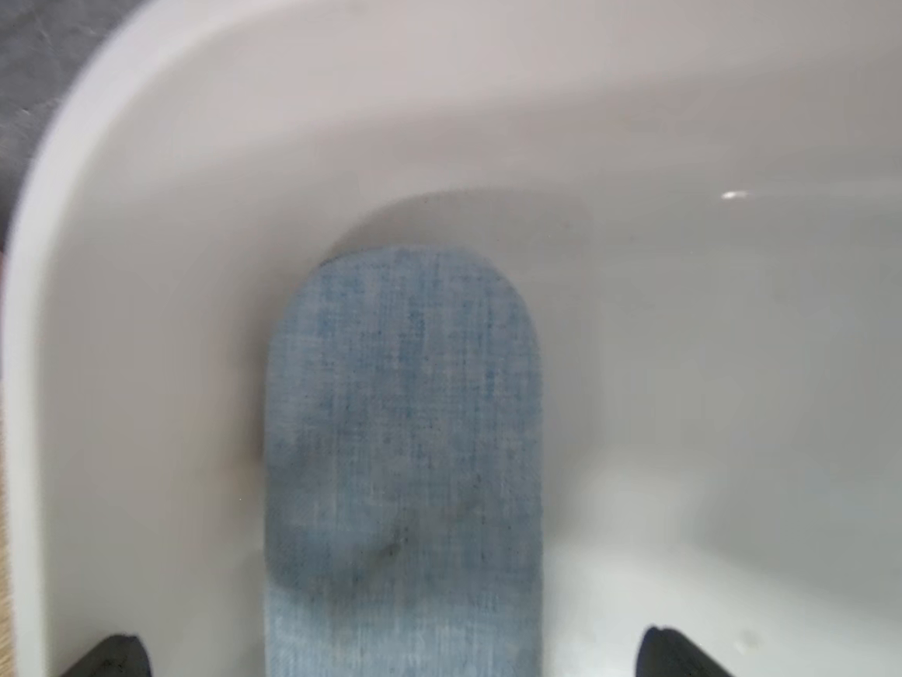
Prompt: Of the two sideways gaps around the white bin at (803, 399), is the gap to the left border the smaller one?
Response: no

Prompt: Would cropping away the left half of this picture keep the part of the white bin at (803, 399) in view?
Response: yes

